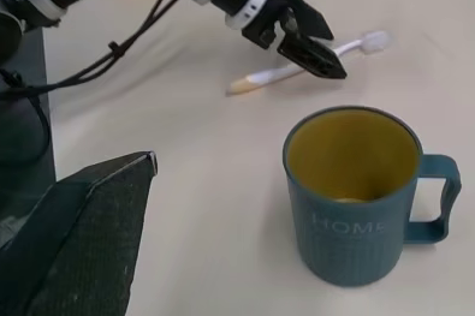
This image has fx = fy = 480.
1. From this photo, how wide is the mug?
Best guess: 0.097 m.
